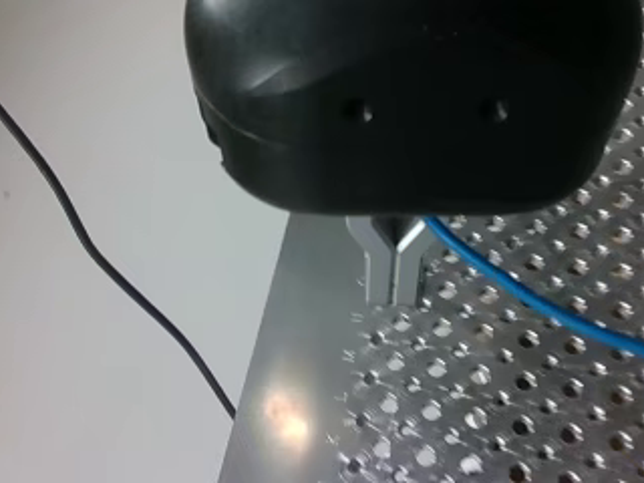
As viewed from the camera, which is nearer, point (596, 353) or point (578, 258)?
point (596, 353)

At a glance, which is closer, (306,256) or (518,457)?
(518,457)

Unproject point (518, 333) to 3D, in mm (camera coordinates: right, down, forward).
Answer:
(93, 44, 287)

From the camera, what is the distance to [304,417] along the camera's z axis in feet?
0.950

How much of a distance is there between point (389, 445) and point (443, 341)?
0.056 metres

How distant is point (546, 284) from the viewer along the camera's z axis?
297 millimetres

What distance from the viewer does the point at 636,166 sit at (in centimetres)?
31.3

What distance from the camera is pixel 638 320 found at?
27.8cm

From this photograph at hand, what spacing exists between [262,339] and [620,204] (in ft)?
0.640

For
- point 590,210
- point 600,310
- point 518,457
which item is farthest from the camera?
point 590,210

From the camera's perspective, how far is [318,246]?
0.330 meters

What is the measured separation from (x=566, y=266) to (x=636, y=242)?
3.6cm

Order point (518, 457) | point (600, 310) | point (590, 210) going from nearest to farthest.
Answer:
point (518, 457), point (600, 310), point (590, 210)

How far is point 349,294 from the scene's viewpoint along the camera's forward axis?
1.028 ft

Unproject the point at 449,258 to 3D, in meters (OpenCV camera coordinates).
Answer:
(0.066, 0.009, 0.314)

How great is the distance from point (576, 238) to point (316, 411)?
0.155 m

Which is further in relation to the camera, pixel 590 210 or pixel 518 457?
pixel 590 210

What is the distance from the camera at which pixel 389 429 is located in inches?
10.98

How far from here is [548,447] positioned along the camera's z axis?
26.2cm

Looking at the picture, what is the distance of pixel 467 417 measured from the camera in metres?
0.276

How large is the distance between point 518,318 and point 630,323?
5.0 centimetres

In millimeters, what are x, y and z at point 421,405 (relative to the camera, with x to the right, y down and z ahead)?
(46, 76, 281)

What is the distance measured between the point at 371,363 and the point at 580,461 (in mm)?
101
